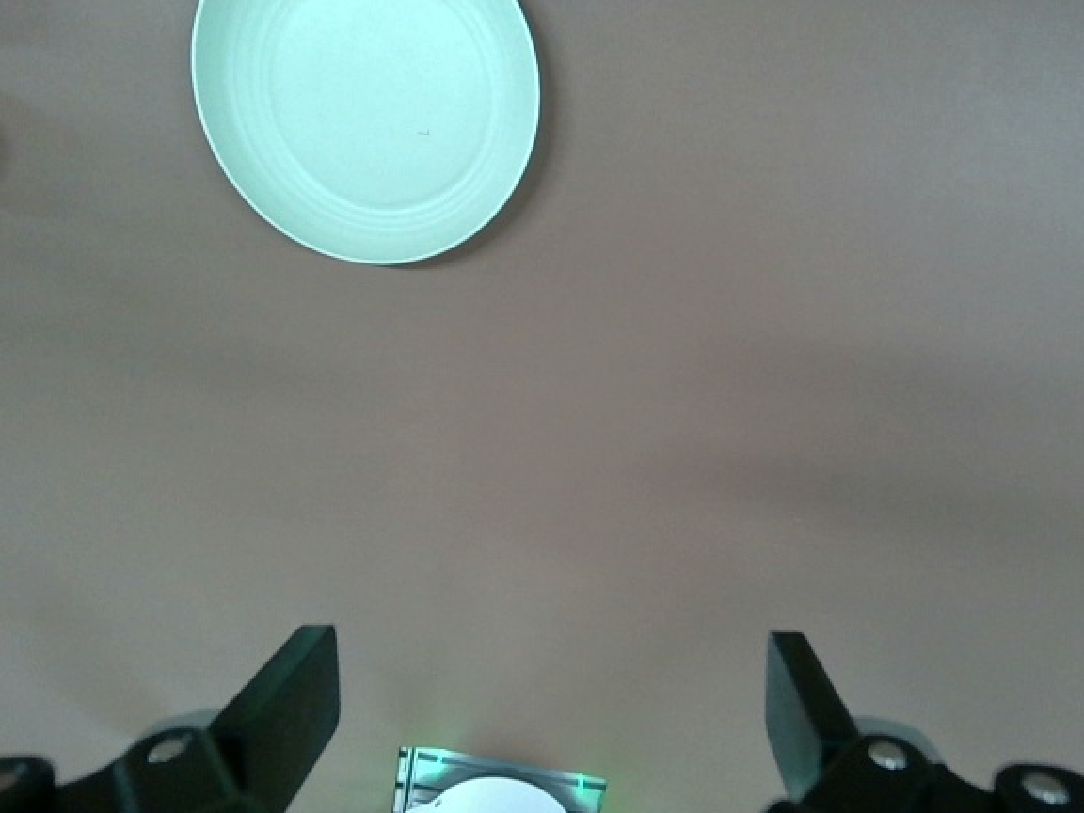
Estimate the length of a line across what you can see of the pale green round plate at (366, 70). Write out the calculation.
Physical size ≈ 22.6 cm
Edges: (196, 94), (539, 94)
Apparent size = 539 − 196 = 343 px
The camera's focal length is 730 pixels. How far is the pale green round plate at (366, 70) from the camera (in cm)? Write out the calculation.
Depth = focal length × physical size ÷ apparent size = 730 × 22.6 ÷ 343 = 48.1 cm
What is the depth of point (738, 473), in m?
0.573
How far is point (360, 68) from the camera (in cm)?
48.4
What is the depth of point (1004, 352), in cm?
53.7
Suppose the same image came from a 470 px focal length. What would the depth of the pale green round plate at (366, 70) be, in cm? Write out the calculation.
Depth = focal length × physical size ÷ apparent size = 470 × 22.6 ÷ 343 = 31.0 cm
